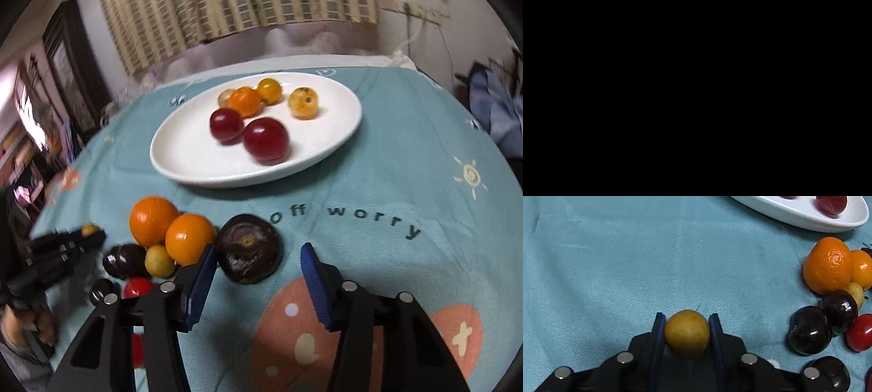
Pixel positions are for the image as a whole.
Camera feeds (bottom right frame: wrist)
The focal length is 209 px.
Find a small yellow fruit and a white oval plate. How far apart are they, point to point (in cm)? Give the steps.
Small yellow fruit: at (687, 338), depth ~ 9.8 cm
White oval plate: at (754, 197), depth ~ 17.0 cm
Offset across the image ~ 11.3 cm
Depth offset = 17.0 - 9.8 = 7.2 cm
Distance = sqrt(offset across the image**2 + depth offset**2) = sqrt(11.3**2 + 7.2**2) = 13.4 cm
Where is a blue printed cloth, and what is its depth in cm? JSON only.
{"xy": [584, 238], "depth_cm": 16.8}
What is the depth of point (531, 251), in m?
0.145
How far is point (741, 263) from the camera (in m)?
0.160
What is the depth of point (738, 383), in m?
0.065
